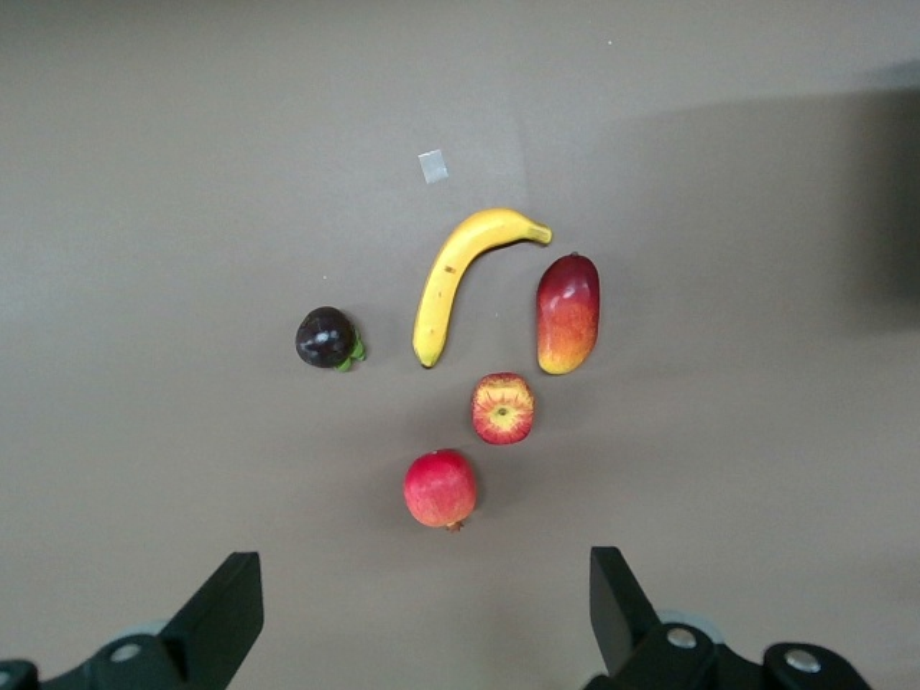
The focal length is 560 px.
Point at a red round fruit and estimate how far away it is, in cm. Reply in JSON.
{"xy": [439, 488], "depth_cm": 56.3}
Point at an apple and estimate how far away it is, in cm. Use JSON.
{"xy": [503, 396], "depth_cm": 55.2}
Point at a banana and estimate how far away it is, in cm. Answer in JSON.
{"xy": [490, 229], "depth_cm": 55.2}
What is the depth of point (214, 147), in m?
0.58
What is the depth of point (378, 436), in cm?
61.9
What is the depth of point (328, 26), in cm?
55.9
